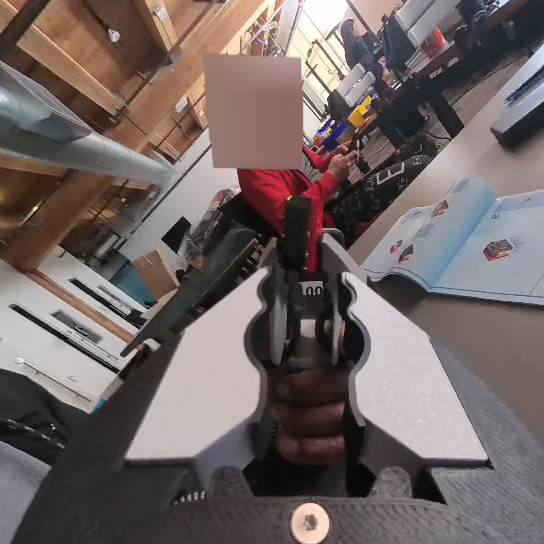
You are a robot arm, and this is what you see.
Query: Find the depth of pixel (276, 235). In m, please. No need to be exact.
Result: Roughly 1.49 m.
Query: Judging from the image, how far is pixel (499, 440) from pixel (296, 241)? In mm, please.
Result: Straight line: 104 mm.
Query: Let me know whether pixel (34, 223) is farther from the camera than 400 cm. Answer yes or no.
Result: Yes.
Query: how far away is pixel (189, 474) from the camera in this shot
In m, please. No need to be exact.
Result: 0.06 m from the camera.
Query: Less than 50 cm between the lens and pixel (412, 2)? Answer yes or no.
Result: No.
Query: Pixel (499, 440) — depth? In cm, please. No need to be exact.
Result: It's 6 cm away.
